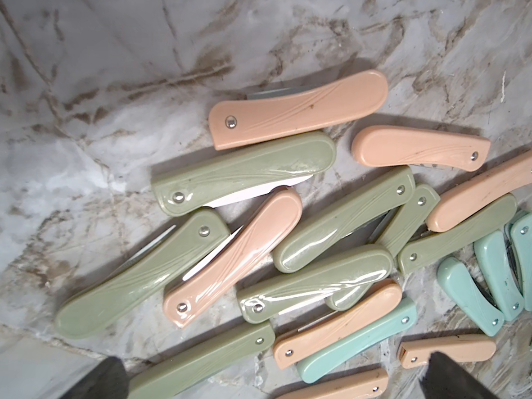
Compare the depth of the mint teal knife at pixel <393, 323> and the sage green knife at pixel <240, 174>. Which is farther? Use a full sentence.
Between the mint teal knife at pixel <393, 323> and the sage green knife at pixel <240, 174>, the more distant from the lens is the mint teal knife.
Can you estimate how long the sage green knife at pixel <240, 174> is, in inches? Use a full sentence.
Physically, the sage green knife at pixel <240, 174> is about 3.8 inches in length.
In the actual world, the mint teal knife at pixel <393, 323> is how far from the sage green knife at pixel <240, 174>, in inches? Use a full sentence.
The distance from the mint teal knife at pixel <393, 323> to the sage green knife at pixel <240, 174> is 6.1 inches.
How wide do my fingers need to spread to hold the sage green knife at pixel <240, 174>, in inches? Use a full sentence.
Edge to edge, the sage green knife at pixel <240, 174> spans 1.0 inches.
